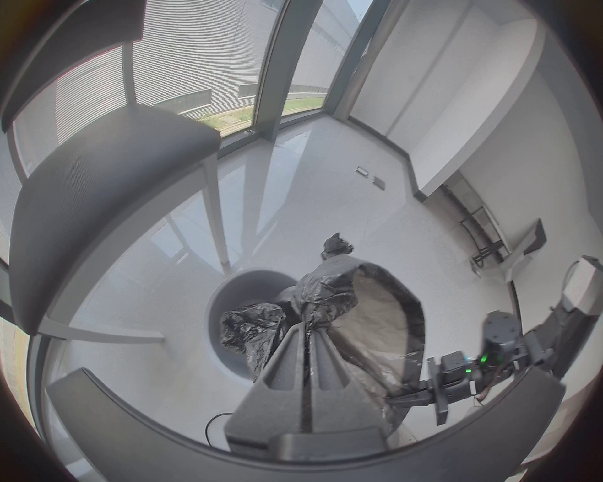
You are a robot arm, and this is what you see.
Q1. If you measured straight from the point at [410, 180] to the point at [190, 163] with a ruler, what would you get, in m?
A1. 2.11m

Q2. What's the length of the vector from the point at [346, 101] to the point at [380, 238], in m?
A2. 2.00m

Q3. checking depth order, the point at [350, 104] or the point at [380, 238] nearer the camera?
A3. the point at [380, 238]

